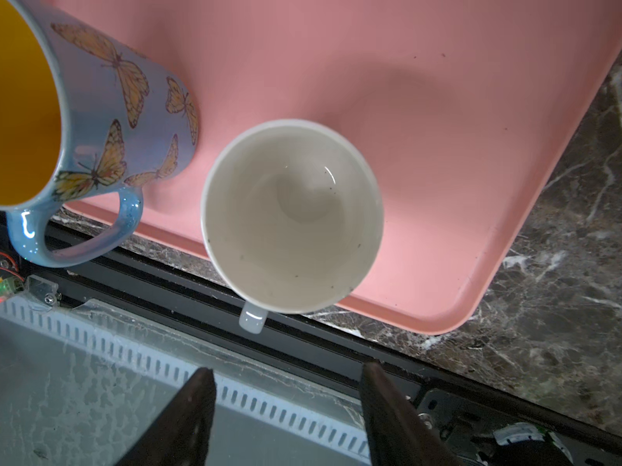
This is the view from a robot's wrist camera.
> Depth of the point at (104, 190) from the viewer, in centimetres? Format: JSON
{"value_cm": 13.6}
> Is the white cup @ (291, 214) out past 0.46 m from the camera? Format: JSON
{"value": false}
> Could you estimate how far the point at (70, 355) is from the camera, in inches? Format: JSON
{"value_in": 10.9}
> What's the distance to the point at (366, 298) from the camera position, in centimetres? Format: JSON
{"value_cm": 23.2}
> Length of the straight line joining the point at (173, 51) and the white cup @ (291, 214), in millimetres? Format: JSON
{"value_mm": 147}
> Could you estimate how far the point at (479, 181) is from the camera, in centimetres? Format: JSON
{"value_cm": 20.2}
